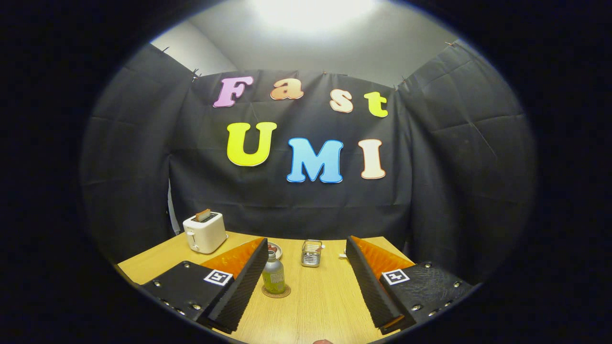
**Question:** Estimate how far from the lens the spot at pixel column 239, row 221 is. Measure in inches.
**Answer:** 35.2 in, roughly.

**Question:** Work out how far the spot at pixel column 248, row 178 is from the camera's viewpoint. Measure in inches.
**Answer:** 35.5 in, roughly.

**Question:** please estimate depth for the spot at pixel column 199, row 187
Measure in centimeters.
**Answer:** 87.4 cm.

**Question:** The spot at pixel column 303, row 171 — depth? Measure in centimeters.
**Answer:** I'd say 91.6 cm.

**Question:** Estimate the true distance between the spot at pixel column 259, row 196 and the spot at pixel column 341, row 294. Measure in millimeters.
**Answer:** 744 mm

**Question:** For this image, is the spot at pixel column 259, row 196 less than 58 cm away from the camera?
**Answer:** No

